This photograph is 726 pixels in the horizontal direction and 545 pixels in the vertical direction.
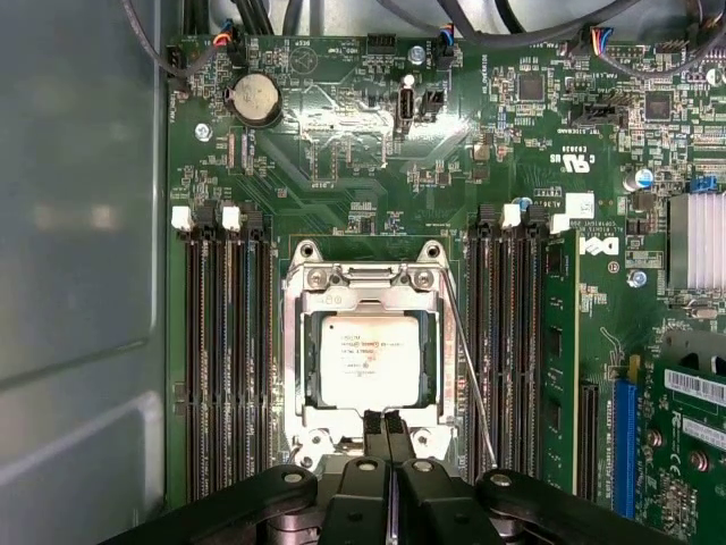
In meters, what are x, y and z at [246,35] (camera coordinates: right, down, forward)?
(-0.052, -0.111, 0.202)

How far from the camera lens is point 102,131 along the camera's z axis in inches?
6.14

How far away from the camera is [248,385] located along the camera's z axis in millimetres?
201

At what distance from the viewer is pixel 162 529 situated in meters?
0.084

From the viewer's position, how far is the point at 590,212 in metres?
0.204

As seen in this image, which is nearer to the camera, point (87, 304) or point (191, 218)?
point (87, 304)

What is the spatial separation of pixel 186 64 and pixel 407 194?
115mm

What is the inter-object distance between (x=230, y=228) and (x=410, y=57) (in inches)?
4.38

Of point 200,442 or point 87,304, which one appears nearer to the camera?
point 87,304

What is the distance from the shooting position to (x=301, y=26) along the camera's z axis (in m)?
0.217

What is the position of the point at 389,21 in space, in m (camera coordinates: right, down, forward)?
(0.014, -0.126, 0.215)

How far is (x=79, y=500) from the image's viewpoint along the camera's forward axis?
0.150 metres

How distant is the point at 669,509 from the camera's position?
17.3 centimetres

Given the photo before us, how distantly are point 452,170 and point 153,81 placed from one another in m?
0.137

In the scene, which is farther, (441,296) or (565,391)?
(441,296)

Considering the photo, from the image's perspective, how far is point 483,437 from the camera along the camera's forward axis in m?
0.203

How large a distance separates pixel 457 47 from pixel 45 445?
218 mm
